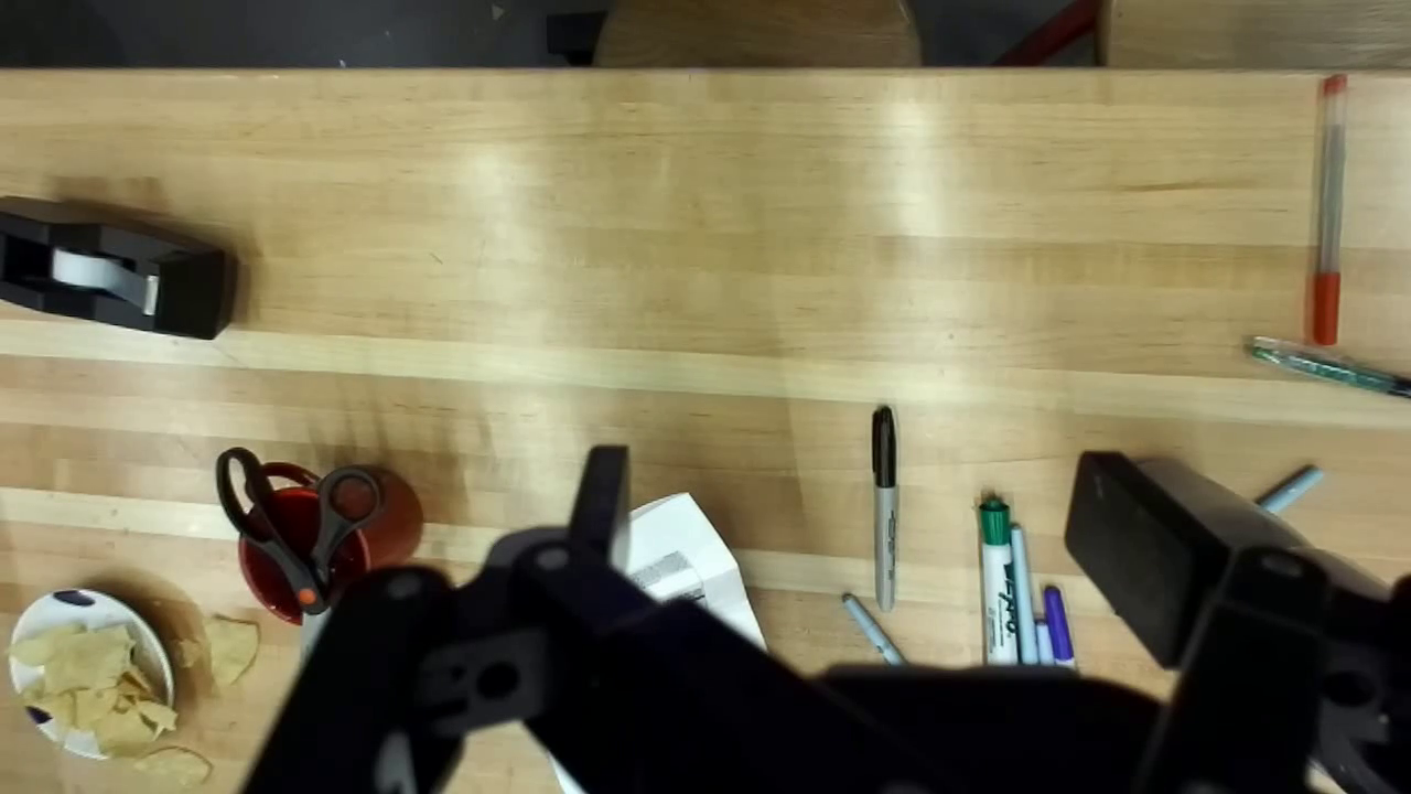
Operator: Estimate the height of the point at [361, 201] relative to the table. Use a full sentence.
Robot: The point at [361, 201] is 0.000 m above the table.
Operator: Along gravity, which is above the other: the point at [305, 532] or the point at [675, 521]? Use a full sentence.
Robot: Of the point at [305, 532] and the point at [675, 521], the point at [675, 521] is higher.
